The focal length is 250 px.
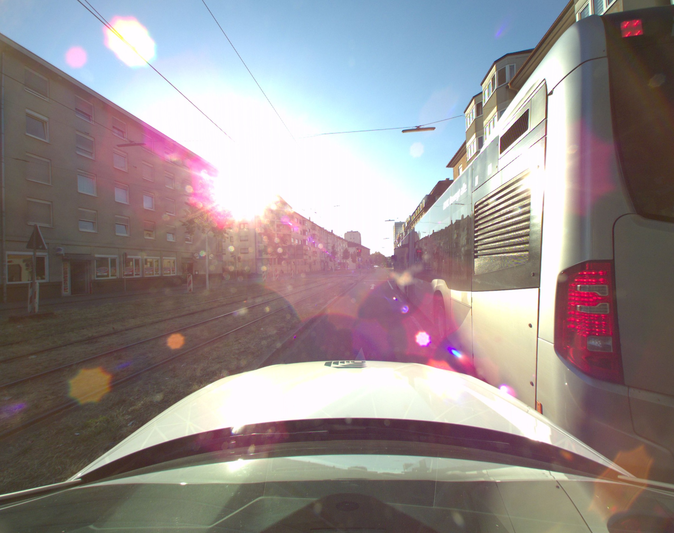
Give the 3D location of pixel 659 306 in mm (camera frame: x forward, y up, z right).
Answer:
(1413, -232, 1778)

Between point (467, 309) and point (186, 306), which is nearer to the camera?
point (467, 309)

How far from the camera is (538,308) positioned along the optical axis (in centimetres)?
173

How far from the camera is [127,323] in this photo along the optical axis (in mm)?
7161

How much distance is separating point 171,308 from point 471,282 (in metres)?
11.0

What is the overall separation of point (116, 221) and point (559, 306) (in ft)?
90.9

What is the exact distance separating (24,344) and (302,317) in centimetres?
600

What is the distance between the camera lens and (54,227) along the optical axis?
16552mm

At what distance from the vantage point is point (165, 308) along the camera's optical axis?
10114 mm

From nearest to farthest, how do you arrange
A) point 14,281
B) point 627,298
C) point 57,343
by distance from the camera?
point 627,298, point 57,343, point 14,281

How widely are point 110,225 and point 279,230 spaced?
3777 cm

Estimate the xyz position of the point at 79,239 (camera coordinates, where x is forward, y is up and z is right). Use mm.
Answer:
(17907, 1786, -18626)

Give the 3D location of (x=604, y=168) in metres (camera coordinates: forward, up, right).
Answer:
(1.49, 0.56, 1.55)

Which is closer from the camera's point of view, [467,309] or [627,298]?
[627,298]

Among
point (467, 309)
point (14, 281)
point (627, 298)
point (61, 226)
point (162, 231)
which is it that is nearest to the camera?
point (627, 298)

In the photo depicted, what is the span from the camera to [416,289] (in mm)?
7349

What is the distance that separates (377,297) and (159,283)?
23207 millimetres

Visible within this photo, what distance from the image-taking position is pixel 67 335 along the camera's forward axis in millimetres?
6166

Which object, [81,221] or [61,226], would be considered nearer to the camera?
[61,226]

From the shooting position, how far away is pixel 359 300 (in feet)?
35.8

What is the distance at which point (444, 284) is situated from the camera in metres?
4.27

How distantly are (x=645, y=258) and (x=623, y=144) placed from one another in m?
0.65

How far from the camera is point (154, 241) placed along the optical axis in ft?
78.8
